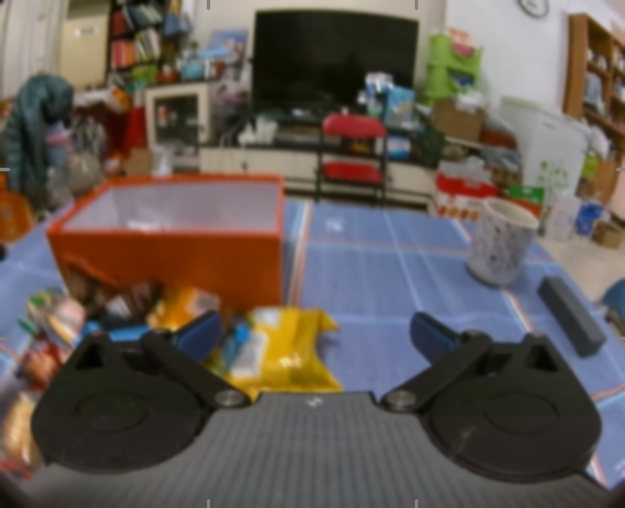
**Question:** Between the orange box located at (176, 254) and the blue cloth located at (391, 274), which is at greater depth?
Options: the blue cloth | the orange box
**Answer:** the blue cloth

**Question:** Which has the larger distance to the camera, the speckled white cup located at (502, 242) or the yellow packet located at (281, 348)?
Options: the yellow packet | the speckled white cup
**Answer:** the speckled white cup

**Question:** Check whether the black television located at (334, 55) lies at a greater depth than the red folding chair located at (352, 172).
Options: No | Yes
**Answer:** Yes

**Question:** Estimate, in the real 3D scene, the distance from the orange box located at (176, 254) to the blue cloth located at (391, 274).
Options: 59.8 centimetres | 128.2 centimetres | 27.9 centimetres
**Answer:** 27.9 centimetres

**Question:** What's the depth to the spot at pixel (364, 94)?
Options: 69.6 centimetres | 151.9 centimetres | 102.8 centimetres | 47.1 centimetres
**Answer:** 151.9 centimetres

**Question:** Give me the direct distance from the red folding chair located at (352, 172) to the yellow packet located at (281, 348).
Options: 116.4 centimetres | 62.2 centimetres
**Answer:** 116.4 centimetres

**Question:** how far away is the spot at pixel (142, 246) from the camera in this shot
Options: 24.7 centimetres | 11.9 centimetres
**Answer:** 24.7 centimetres

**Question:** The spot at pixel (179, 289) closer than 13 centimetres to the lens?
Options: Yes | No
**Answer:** No

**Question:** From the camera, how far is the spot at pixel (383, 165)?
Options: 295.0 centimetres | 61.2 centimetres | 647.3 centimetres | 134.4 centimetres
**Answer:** 134.4 centimetres

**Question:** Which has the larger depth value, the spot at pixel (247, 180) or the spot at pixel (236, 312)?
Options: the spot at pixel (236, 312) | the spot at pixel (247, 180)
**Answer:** the spot at pixel (247, 180)

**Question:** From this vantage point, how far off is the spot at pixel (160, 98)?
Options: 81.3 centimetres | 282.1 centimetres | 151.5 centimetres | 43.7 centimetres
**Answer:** 151.5 centimetres

